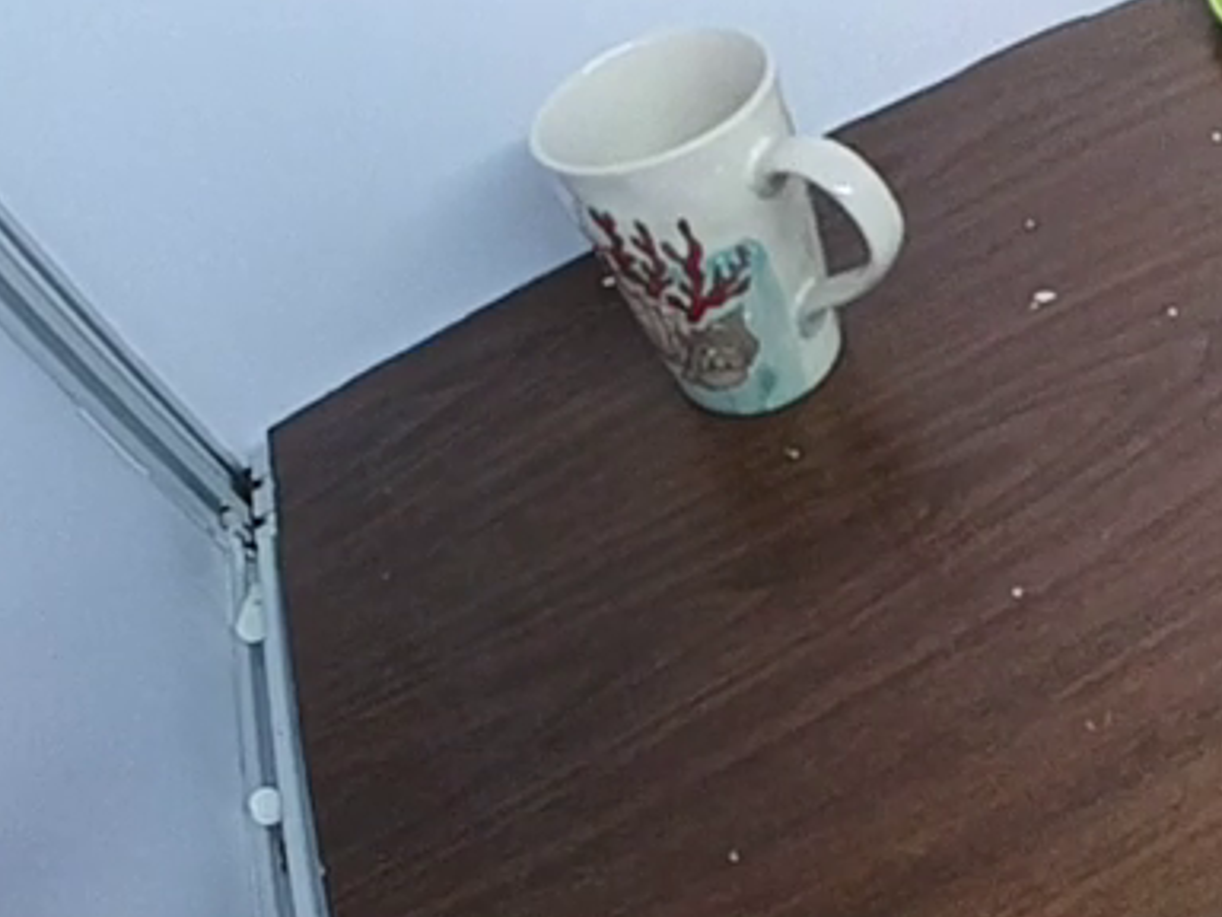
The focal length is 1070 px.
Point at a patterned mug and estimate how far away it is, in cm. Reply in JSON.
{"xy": [704, 224], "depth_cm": 35.6}
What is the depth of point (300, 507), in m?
0.511
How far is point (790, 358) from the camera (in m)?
0.421
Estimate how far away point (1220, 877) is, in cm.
26.9
